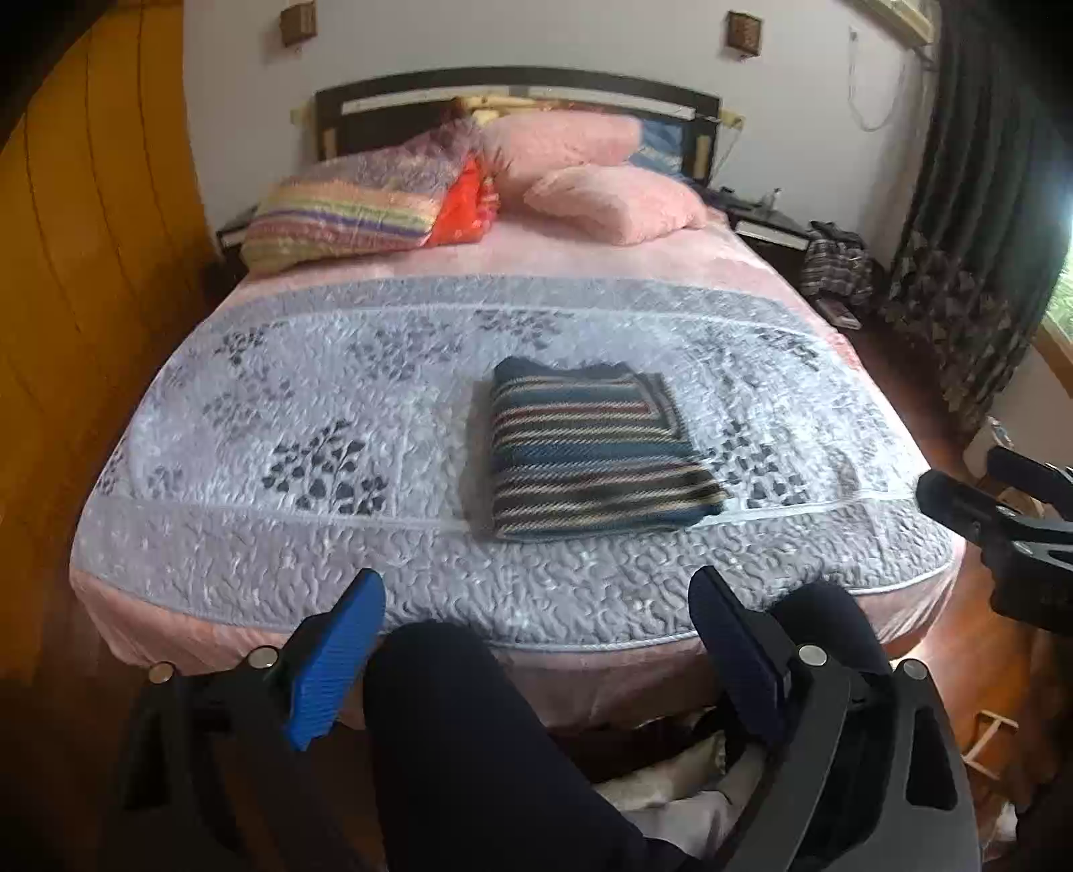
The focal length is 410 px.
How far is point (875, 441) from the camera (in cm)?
59.2
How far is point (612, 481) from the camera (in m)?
0.448
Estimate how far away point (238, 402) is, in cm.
56.1
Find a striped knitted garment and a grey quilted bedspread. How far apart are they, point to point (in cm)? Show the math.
Striped knitted garment: at (590, 449), depth ≈ 46.8 cm
Grey quilted bedspread: at (310, 440), depth ≈ 51.7 cm
Gap across the image ≈ 37.9 cm
Depth gap = 51.7 - 46.8 = 4.9 cm
Distance = sqrt(gap across the image^2 + depth gap^2) = sqrt(37.9^2 + 4.9^2) = 38.2 cm
